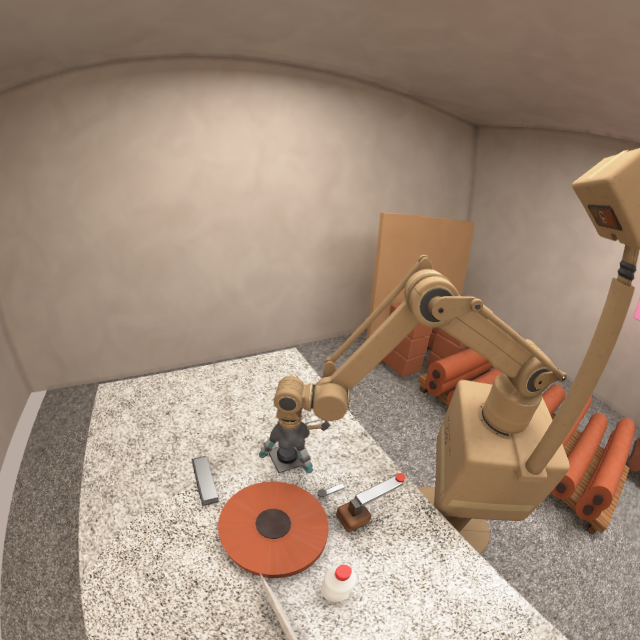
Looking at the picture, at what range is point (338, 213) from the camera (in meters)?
2.546

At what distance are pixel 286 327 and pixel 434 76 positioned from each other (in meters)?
2.644

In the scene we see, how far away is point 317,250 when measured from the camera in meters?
2.607

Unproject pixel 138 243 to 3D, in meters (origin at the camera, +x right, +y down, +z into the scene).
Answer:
(-1.359, -0.573, 1.871)

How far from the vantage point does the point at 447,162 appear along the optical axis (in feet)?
9.390

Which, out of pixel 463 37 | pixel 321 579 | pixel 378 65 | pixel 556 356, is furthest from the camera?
pixel 556 356

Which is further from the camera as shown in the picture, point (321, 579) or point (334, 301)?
point (334, 301)

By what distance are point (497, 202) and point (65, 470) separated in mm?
4771

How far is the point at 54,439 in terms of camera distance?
140.6 cm

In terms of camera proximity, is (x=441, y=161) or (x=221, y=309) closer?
(x=221, y=309)

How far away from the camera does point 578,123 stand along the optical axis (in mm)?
1540

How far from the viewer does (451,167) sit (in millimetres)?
2917

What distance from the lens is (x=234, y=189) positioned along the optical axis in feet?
6.740

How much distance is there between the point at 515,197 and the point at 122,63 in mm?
3974

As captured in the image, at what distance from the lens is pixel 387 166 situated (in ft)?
8.396

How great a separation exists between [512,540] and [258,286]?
2.608 metres

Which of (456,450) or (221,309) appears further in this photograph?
(221,309)

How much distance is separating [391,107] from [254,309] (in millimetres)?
2363

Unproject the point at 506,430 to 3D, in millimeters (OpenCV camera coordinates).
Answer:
(499, 296, 642)

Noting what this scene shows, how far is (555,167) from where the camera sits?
2108 millimetres

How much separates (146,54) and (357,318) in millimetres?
3144

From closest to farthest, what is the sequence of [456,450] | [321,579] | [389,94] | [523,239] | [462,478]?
1. [321,579]
2. [462,478]
3. [456,450]
4. [389,94]
5. [523,239]

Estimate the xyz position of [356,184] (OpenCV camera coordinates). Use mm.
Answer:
(335, -1244, 2501)
